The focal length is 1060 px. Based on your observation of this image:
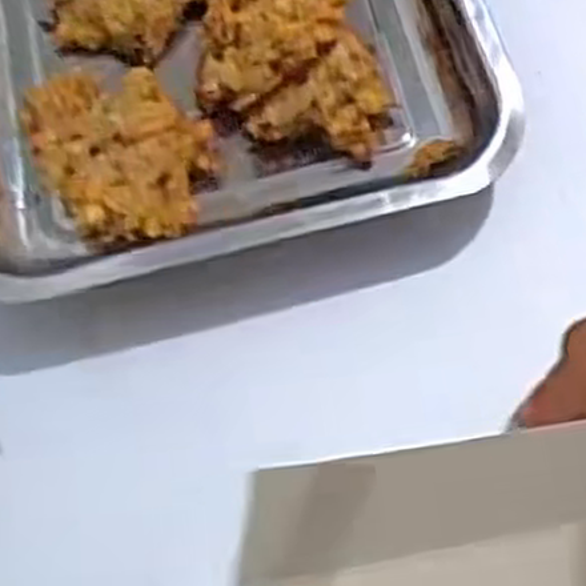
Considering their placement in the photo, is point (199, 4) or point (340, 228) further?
point (199, 4)

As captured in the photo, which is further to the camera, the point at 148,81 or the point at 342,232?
the point at 148,81

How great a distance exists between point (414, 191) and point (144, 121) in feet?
0.434

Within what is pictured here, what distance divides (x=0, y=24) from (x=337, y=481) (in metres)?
0.305

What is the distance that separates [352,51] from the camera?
19.48 inches

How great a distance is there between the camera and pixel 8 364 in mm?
479

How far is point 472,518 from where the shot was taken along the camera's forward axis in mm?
386

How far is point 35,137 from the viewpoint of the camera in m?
0.503

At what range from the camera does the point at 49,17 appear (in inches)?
20.90

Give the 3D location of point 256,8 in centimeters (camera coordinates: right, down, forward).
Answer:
(-1.8, -13.5, 49.8)

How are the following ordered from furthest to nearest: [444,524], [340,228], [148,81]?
[148,81]
[340,228]
[444,524]

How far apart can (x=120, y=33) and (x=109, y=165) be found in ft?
0.239

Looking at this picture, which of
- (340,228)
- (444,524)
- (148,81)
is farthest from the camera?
(148,81)

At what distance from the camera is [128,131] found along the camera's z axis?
490 millimetres

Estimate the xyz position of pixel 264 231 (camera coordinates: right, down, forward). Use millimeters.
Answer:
(-12, -26, 446)

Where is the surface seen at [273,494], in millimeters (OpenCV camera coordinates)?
(-6, 64, 353)

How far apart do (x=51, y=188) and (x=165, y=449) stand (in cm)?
13.4

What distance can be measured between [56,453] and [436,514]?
0.181 metres

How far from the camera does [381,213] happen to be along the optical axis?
1.473 feet

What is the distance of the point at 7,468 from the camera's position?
0.462 metres

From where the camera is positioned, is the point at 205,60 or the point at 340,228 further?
the point at 205,60

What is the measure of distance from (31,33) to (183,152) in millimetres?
115

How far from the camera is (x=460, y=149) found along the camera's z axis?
485 mm
